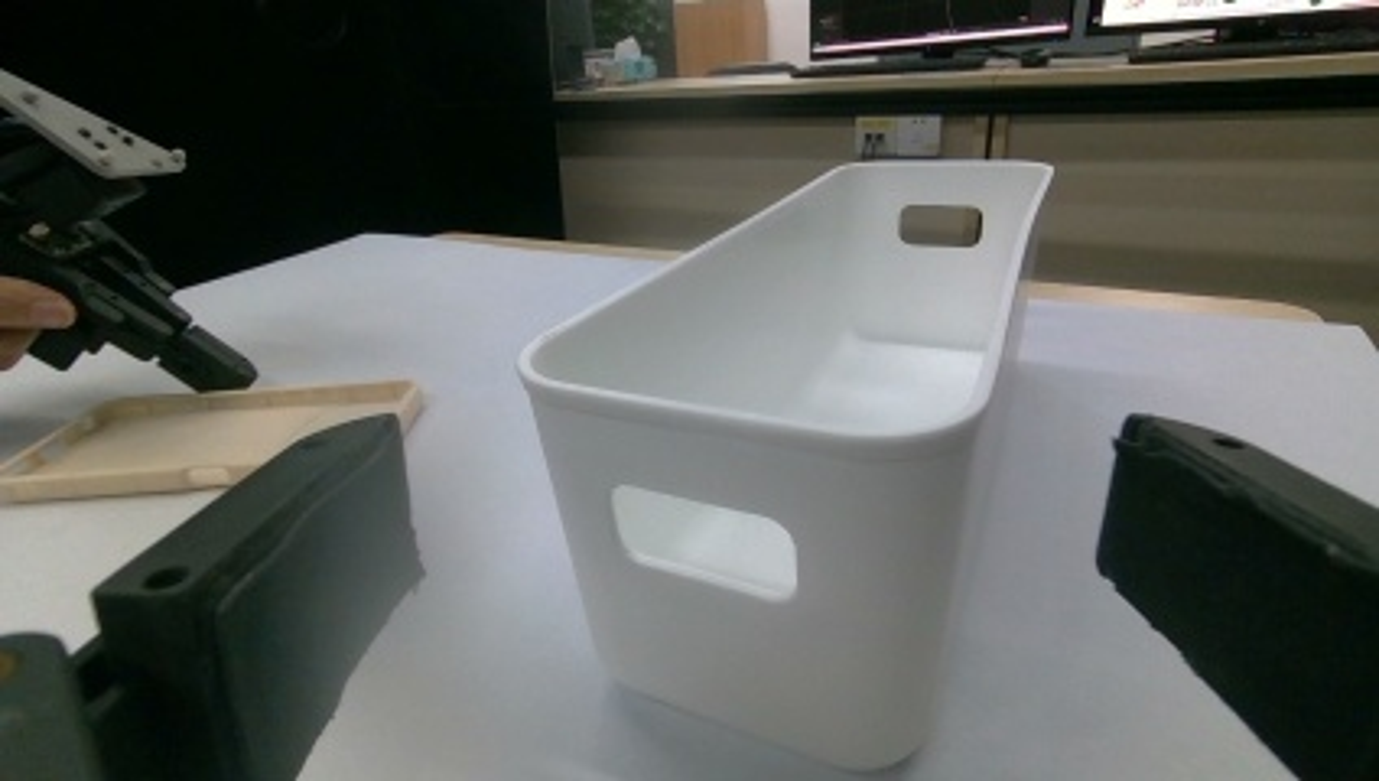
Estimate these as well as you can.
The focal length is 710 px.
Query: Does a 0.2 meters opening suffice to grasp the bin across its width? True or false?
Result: True
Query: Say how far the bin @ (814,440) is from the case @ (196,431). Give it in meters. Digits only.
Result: 0.354
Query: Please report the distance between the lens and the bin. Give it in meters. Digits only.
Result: 0.118
